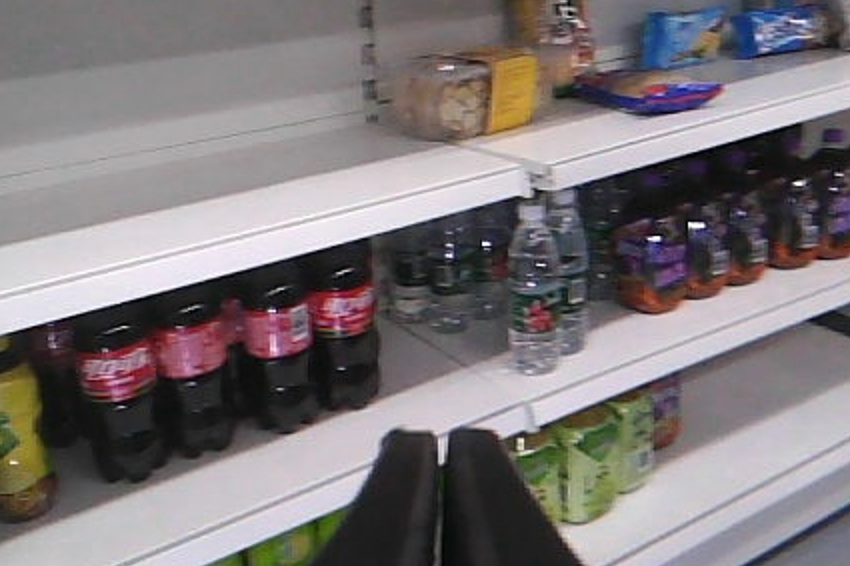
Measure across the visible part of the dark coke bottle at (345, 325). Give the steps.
True size ≈ 7.4 cm
Edges: (313, 328), (375, 323)
Size in the image = √((375 - 313)² + (328 - 323)²) = 62 px
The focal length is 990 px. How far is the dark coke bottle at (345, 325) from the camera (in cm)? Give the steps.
Depth = focal length · true size / size in the image = 990 · 7.4 / 62 = 118.2 cm
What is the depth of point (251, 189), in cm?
107.3
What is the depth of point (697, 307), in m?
1.423
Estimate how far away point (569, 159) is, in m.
1.107
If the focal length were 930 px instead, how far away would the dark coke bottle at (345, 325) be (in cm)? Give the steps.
Depth = focal length · true size / size in the image = 930 · 7.4 / 62 = 111.0 cm
